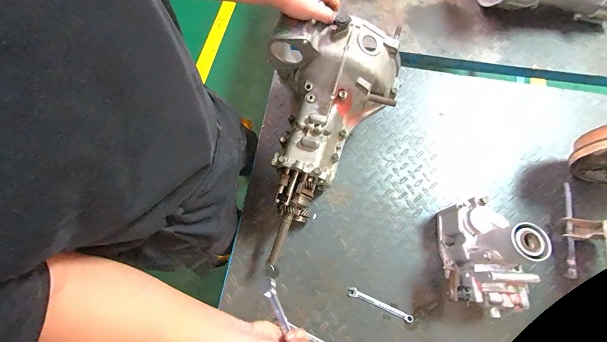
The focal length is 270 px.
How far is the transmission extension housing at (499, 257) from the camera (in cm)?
54.5
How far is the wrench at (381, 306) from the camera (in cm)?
59.4
